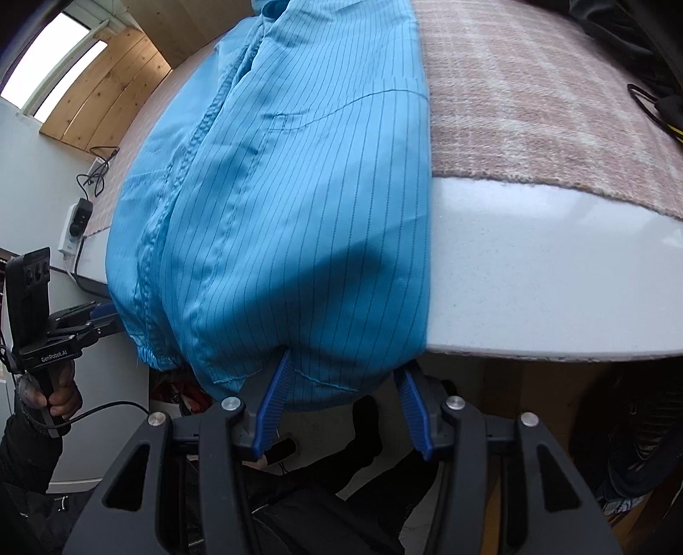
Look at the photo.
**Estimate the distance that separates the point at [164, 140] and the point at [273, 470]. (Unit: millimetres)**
1063

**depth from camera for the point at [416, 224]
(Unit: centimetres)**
8.5

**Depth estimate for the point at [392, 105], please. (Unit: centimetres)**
9.3

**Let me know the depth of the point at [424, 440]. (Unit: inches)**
2.5

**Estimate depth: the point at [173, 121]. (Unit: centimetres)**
20.5

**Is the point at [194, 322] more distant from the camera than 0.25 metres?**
Nope.

